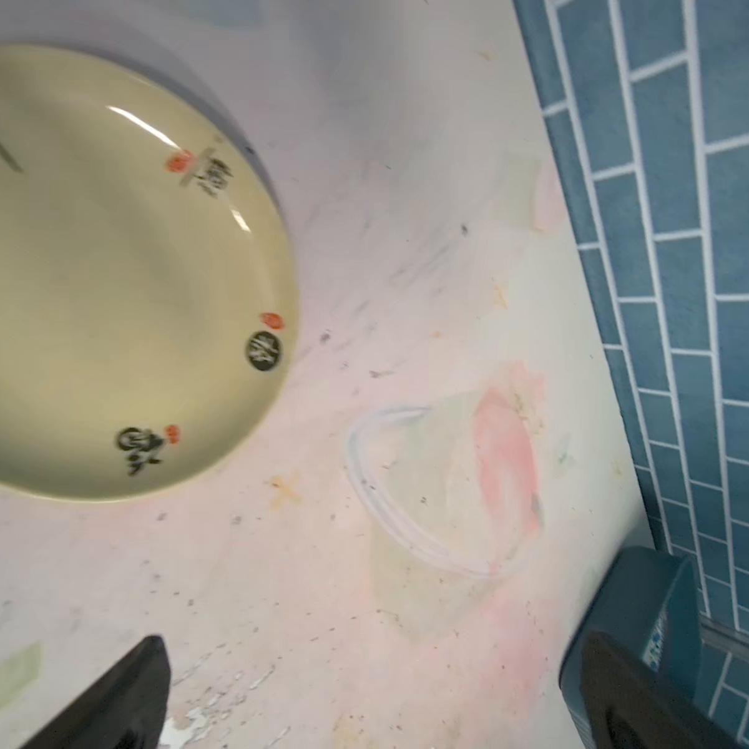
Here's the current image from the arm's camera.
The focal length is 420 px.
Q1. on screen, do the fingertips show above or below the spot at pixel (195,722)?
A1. above

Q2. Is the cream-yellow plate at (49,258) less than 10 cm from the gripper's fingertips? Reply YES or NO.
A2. NO

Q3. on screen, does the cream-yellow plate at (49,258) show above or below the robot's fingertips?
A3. above

